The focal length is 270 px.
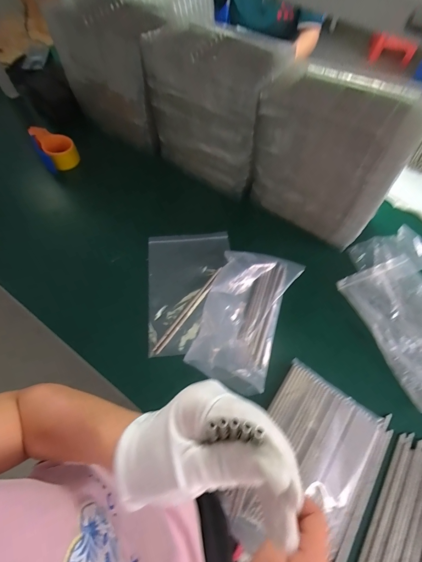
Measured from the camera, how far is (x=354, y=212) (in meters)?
0.560

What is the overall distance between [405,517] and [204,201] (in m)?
0.822

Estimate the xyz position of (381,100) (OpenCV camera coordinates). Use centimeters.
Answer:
(29.6, -31.4, 47.2)

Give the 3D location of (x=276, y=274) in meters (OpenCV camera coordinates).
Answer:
(0.151, -0.015, 0.630)

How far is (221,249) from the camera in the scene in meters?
0.655

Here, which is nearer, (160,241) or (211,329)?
(211,329)

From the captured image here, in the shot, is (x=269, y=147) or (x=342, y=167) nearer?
(x=342, y=167)

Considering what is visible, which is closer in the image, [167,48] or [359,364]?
[167,48]

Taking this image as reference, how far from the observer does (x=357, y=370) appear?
66.3cm

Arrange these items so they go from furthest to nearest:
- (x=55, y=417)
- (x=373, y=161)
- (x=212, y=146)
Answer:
(x=212, y=146)
(x=373, y=161)
(x=55, y=417)

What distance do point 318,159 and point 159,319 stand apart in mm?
451

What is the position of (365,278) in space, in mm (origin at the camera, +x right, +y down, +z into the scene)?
(352, -6, 620)

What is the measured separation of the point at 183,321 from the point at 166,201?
0.459 m

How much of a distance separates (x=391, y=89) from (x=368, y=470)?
2.195ft

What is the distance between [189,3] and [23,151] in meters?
0.531

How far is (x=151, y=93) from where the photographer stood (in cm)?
59.8

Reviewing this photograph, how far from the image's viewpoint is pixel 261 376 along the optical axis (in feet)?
1.726

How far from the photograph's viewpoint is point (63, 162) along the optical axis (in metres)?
0.714

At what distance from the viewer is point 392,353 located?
0.555 m

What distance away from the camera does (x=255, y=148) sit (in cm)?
58.7

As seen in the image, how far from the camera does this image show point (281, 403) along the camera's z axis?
507 mm

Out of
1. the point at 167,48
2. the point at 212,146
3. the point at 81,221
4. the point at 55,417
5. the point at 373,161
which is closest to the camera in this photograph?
the point at 55,417

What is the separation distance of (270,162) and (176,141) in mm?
253
